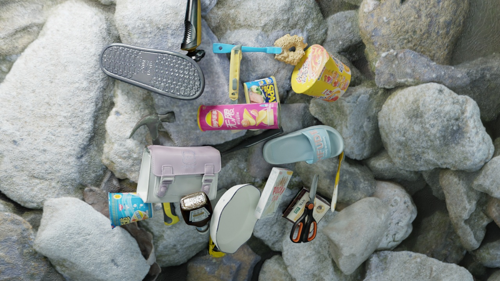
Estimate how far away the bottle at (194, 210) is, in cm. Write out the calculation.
Edges: (200, 191), (200, 233)
True size across the view ≈ 11.4 cm
Size in the image = 233 - 191 = 42 px
Focal length ≈ 360 px
Depth = focal length · true size / size in the image = 360 · 11.4 / 42 = 97.7 cm
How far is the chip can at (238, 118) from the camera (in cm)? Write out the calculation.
Edges: (197, 118), (279, 115)
True size across the view ≈ 21.4 cm
Size in the image = √((279 - 197)² + (118 - 115)²) = 82 px
Depth = focal length · true size / size in the image = 360 · 21.4 / 82 = 94.0 cm
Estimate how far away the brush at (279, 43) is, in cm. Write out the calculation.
Edges: (213, 43), (300, 58)
True size across the view ≈ 23.6 cm
Size in the image = √((300 - 213)² + (58 - 43)²) = 88 px
Depth = focal length · true size / size in the image = 360 · 23.6 / 88 = 96.5 cm
